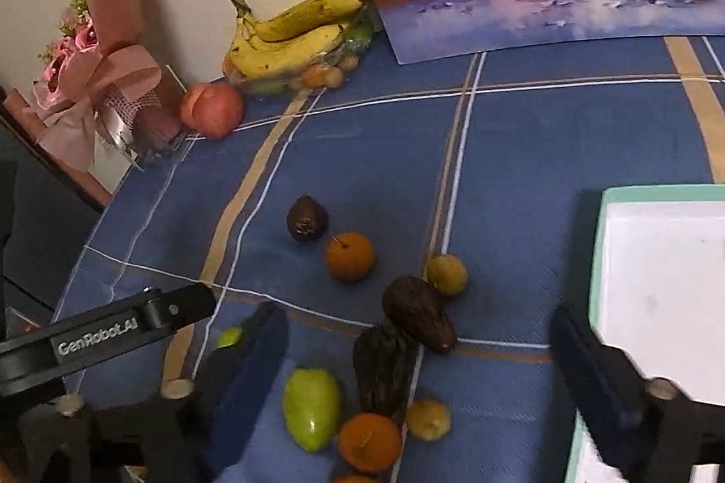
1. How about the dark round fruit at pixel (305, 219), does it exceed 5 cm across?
no
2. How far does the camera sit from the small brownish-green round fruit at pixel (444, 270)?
24.7 cm
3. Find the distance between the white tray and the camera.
18.5 cm
